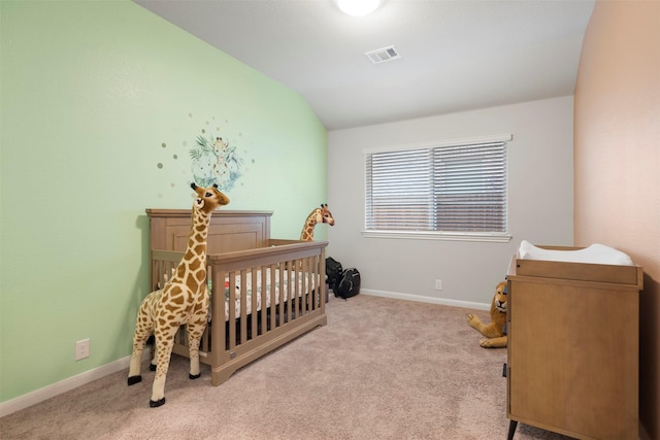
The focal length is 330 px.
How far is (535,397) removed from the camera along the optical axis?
1.34 metres

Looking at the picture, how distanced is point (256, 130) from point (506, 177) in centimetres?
257

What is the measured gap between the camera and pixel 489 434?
1.47 meters

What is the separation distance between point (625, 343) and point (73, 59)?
9.73ft

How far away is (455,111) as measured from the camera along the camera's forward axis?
3.58 metres

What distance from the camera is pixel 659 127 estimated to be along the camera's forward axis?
1170 millimetres

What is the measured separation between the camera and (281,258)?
2467 millimetres

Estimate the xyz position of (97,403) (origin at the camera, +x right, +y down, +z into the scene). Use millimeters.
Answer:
(-1215, 959, 1725)

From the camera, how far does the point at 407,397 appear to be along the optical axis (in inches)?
70.3

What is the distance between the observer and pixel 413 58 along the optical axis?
9.57ft

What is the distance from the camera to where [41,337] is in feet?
5.81

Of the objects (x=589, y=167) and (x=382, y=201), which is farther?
(x=382, y=201)

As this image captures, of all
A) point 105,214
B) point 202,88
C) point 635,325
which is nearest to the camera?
point 635,325

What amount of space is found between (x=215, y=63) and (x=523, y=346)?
2923mm

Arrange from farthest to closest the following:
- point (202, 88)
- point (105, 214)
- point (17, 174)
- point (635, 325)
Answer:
point (202, 88), point (105, 214), point (17, 174), point (635, 325)

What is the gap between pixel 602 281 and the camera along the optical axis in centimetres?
124

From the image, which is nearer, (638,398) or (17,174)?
(638,398)

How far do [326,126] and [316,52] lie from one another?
148cm

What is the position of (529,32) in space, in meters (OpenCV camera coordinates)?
(1.52, -1.43, 2.51)

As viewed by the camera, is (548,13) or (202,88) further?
(202,88)

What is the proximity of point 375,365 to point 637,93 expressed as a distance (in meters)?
1.95

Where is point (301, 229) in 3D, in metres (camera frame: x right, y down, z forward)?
(-0.34, 0.11, 3.95)

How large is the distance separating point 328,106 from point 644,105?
3028 millimetres
